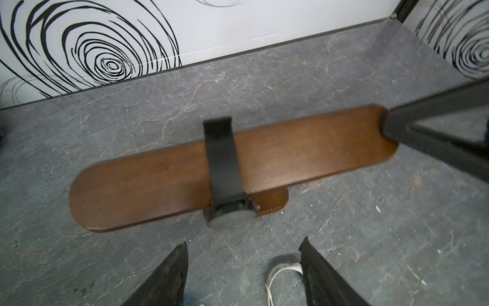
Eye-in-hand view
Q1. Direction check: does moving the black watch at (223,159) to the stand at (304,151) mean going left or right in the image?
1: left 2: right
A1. 2: right

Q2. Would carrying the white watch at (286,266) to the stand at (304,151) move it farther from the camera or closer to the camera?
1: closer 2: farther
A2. 1: closer

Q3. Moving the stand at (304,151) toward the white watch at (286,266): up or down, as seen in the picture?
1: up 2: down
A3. 2: down

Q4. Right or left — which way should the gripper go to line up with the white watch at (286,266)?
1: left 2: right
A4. 2: right

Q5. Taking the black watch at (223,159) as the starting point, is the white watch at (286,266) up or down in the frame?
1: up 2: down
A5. 2: down

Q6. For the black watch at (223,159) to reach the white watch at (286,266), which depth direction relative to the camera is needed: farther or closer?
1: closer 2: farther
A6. 2: farther

